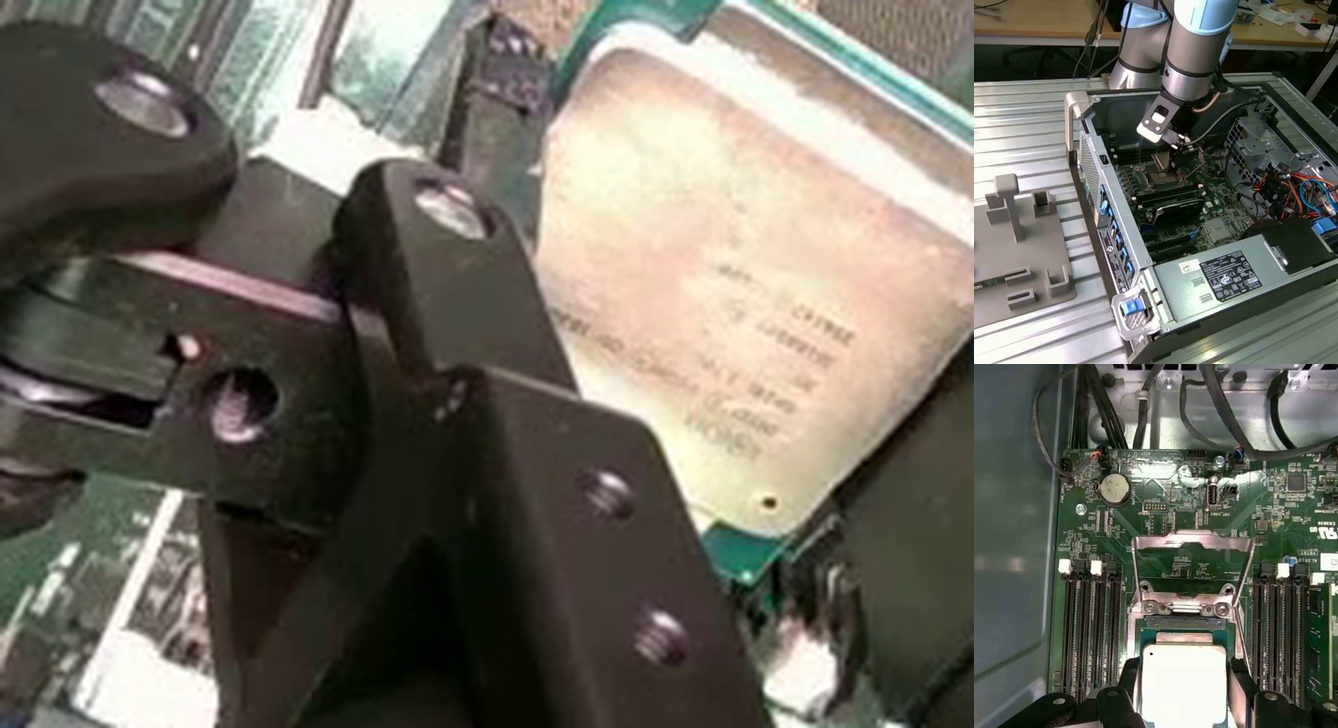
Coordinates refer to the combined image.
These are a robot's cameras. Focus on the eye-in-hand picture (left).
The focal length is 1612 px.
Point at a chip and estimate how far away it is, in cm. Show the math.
Position in the image: (765, 293)
Edge pixels: (550, 124), (934, 380)
Apparent span = sqrt((934 - 550)**2 + (380 - 124)**2) = 462 px
True span ~ 4.4 cm
Depth = focal length * true span / apparent span = 1612 * 4.4 / 462 = 15.4 cm
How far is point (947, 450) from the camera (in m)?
0.150
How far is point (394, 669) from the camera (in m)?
0.098
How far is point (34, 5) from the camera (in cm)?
17.1
